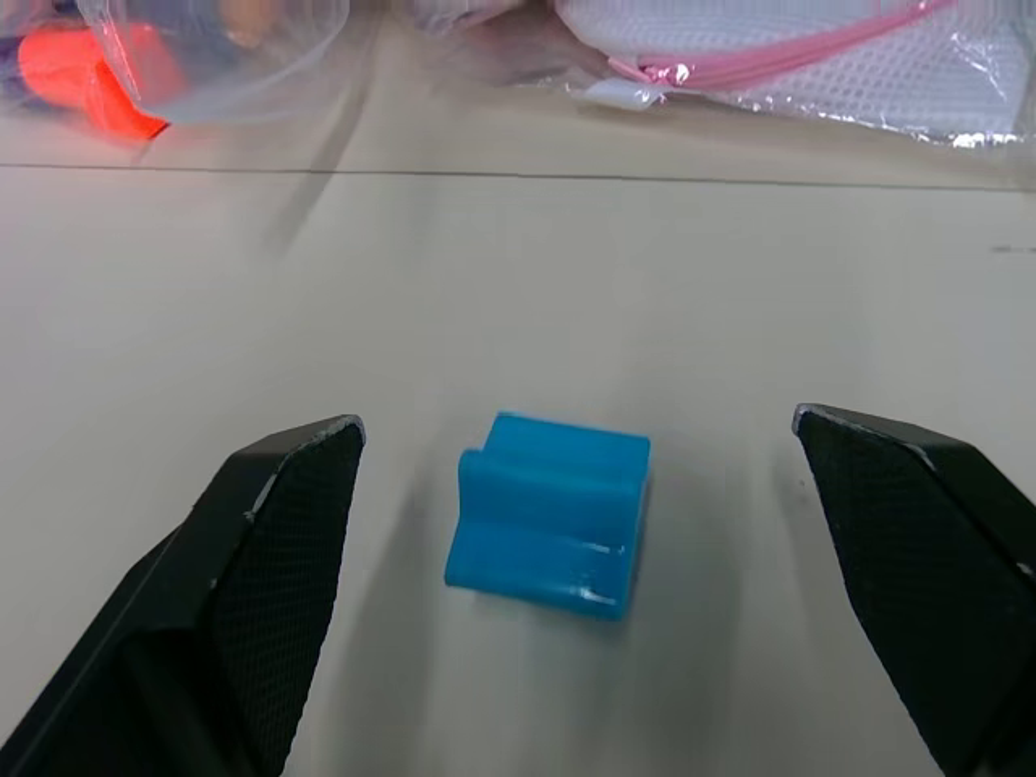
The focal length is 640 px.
The blue block has a width of 3.1 cm.
Relative to the camera, the blue block sits at a depth of 10.5 cm.
